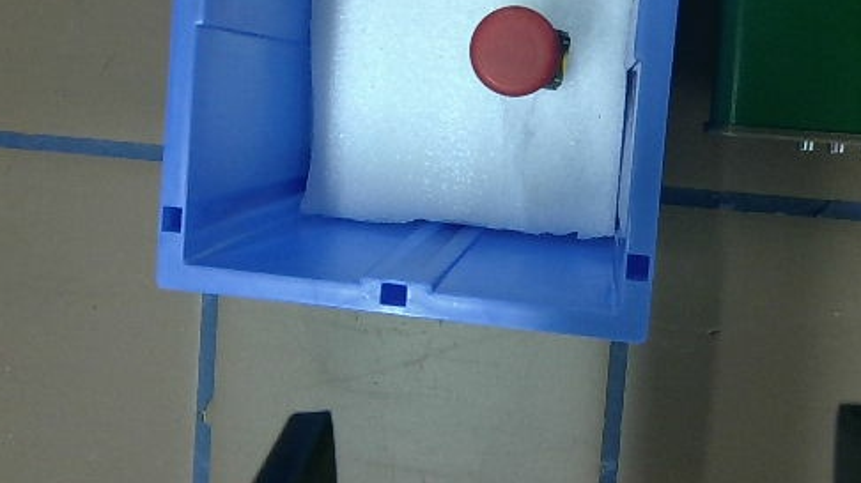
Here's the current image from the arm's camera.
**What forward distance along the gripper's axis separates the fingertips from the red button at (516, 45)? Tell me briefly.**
About 0.193 meters, forward only.

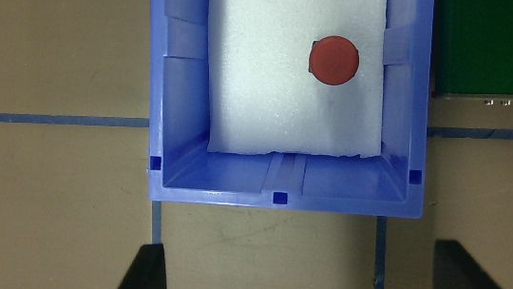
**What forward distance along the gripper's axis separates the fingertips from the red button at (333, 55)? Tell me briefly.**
About 0.187 meters, forward only.

